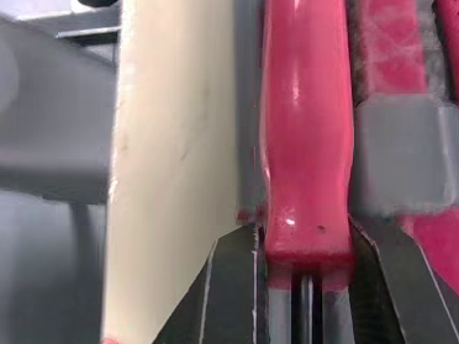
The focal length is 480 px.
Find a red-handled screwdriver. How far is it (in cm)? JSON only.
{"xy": [306, 85], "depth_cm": 10.6}
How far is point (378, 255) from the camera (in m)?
0.076
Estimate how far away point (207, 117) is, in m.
0.142
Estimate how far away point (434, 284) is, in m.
0.070
